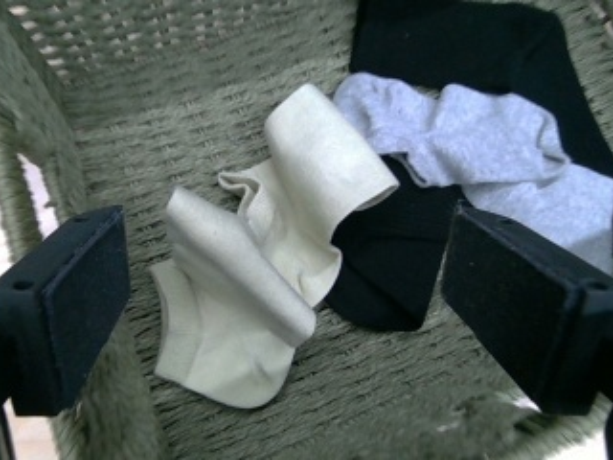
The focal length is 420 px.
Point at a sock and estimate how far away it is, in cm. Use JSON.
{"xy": [238, 321], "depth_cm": 23.3}
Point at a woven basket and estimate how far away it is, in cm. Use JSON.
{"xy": [129, 91], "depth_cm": 26.6}
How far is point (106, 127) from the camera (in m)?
0.260
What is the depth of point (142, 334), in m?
0.233
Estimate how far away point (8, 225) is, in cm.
13.2
